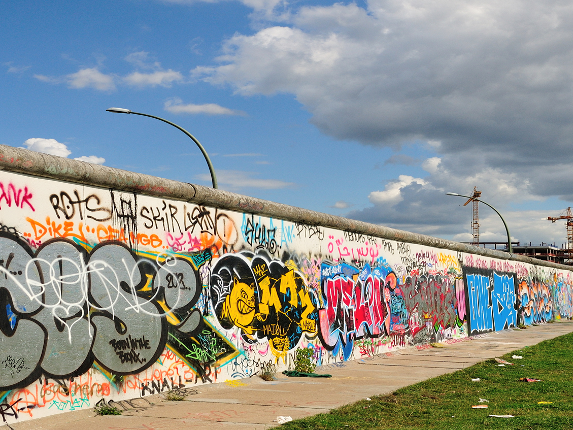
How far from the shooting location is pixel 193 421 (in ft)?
23.6

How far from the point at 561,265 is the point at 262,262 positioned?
23562 mm

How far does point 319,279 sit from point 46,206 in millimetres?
5770

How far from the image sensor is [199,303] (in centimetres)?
924

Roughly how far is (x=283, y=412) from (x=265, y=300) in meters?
3.15

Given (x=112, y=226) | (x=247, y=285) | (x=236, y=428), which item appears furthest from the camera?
(x=247, y=285)

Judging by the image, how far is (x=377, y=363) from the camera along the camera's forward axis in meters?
12.8

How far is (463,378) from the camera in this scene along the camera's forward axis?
10.6 meters

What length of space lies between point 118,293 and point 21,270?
1.30 m

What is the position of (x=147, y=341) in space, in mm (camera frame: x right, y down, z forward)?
(-1588, 1473, 8428)

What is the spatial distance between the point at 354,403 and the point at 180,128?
10171mm

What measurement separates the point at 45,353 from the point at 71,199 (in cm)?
157

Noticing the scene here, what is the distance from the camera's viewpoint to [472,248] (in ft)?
67.5

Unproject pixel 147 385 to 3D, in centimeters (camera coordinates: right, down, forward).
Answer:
(-157, 196, 833)

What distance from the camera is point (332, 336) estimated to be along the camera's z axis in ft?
40.6

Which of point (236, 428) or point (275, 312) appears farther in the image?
point (275, 312)

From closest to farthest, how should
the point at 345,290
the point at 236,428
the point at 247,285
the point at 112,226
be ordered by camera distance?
the point at 236,428 < the point at 112,226 < the point at 247,285 < the point at 345,290

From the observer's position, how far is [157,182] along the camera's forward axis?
8661 mm

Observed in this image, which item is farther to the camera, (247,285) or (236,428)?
(247,285)

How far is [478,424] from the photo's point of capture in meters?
6.84

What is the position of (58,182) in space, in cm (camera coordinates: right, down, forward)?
(-230, -34, 749)

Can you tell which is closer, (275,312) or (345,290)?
(275,312)

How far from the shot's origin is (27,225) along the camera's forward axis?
278 inches
